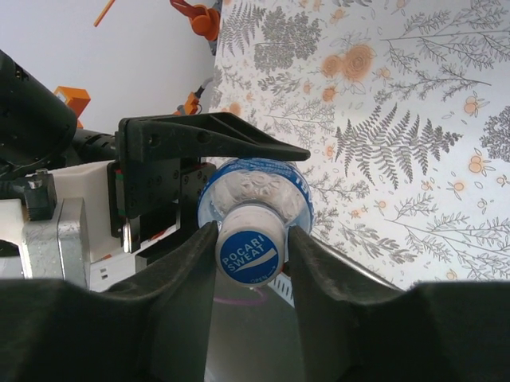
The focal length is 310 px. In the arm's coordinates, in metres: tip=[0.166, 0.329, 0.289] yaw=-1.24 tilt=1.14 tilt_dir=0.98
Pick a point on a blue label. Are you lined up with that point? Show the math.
Blue label: pixel (249, 254)
Spot straight below the gripper: (471, 200)
Error right in the image ≈ 0.016 m, after correcting for the viewing angle (in raw pixels, the point is left of the landing spot)
Error up in the image ≈ -0.006 m
Image right, in the arm's axes = (cos(yaw), sin(yaw)) = (cos(-1.24), sin(-1.24)) = (0.325, -0.946)
Image up, in the arm's axes = (-sin(yaw), cos(yaw)) = (0.946, 0.325)
Move = error right × image right + error up × image up = 0.016 × (0.325, -0.946) + (-0.006) × (0.946, 0.325) = (0.000, -0.017) m
Goal = tip + move = (0.166, 0.329) + (0.000, -0.017) = (0.166, 0.312) m
Distance to move = √(0.000² + (-0.017)²) = 0.017 m
Lined up (within 0.02 m)? 0.017 < 0.02, so yes
